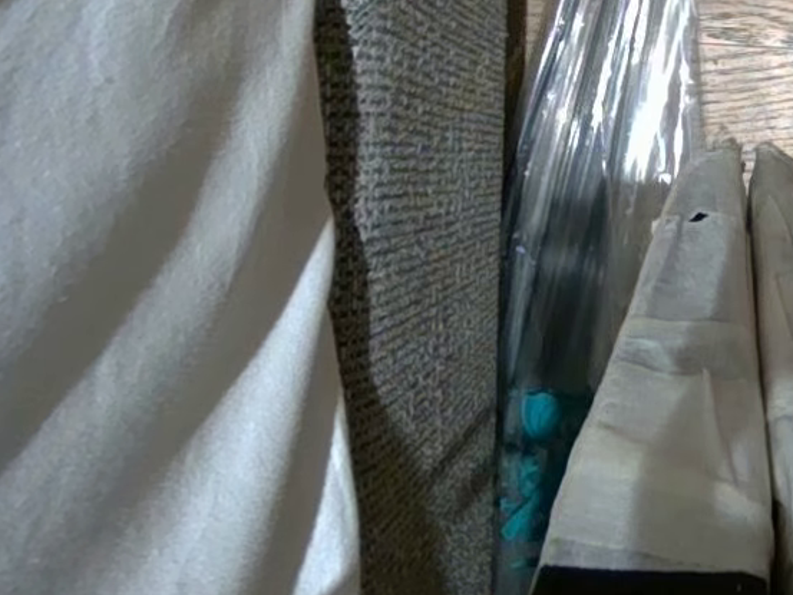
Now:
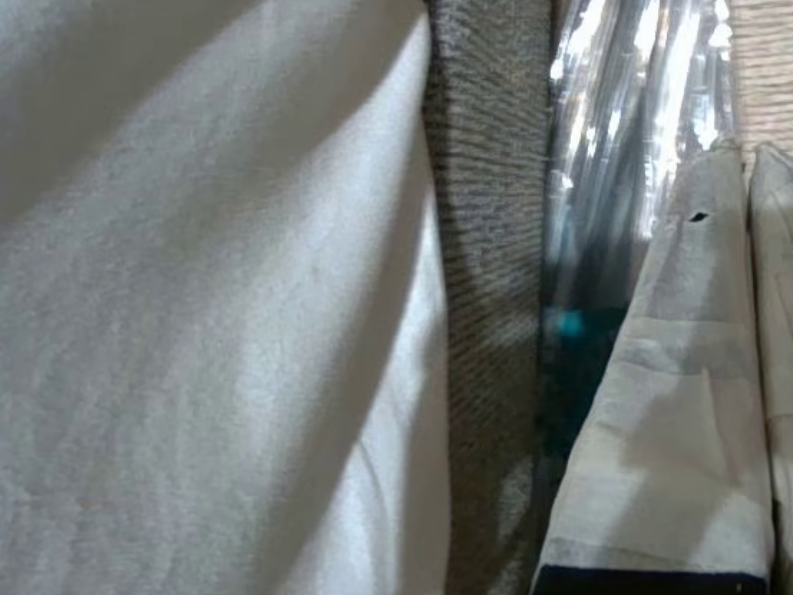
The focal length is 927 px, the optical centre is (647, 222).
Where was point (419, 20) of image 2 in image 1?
[321, 235]
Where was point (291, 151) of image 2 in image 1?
[150, 475]
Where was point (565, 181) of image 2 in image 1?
[527, 262]
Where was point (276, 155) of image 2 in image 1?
[128, 491]
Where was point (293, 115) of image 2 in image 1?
[148, 443]
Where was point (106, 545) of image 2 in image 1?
out of view
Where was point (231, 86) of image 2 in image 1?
[59, 471]
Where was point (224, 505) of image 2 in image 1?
out of view
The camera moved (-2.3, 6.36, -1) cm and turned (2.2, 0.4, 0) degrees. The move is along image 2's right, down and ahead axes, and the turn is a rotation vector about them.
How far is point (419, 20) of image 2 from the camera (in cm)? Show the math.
Same point in image 1: (321, 235)
Lens distortion: small
Without the rotation = (321, 235) rotated by (-2.2, -0.4, 0) degrees = (313, 271)
Disparity in y = 271 - 20 = 251 px
Pixels from centre = 271 - 222 = 49 px
Depth = (focal length * move down - pixels from centre * move ahead) / disparity = (927 * 6.36 - 49 * (-1)) / 251 = (5895.72 - (-49)) / 251 = 5944.72 / 251 = 23.7 cm
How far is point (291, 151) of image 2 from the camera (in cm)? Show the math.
Same point in image 1: (150, 475)
Lens distortion: small
Without the rotation = (150, 475) rotated by (-2.2, -0.4, 0) degrees = (136, 515)
Disparity in y = 515 - 151 = 364 px
Pixels from centre = 515 - 222 = 293 px
Depth = (focal length * move down - pixels from centre * move ahead) / disparity = (927 * 6.36 - 293 * (-1)) / 364 = (5895.72 - (-293)) / 364 = 6188.72 / 364 = 17.0 cm
